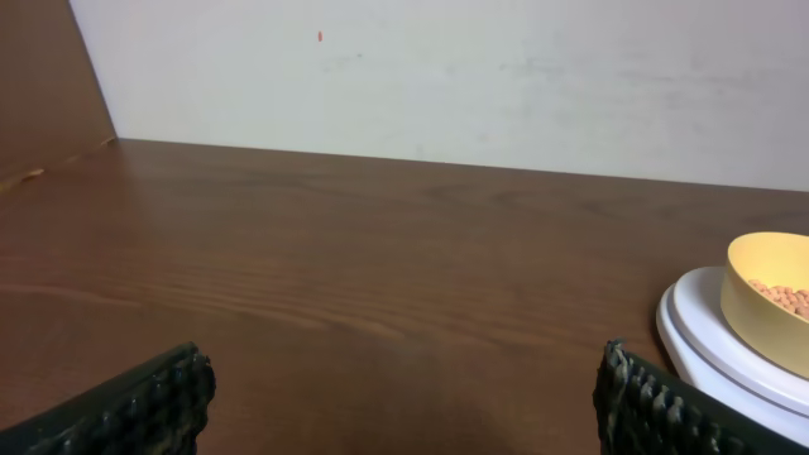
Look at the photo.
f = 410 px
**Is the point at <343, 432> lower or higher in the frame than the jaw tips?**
lower

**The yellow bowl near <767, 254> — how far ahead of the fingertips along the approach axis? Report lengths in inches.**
8.1

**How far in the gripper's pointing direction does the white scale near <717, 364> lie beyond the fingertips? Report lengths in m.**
0.134

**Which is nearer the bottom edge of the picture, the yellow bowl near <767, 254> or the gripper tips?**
the gripper tips

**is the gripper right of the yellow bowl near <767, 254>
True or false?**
false

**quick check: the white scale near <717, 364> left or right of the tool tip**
right

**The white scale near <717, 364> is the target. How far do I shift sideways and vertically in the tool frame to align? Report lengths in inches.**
right by 8.2, down by 5.1

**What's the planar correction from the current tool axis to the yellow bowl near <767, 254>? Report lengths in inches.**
right by 11.0, down by 3.4

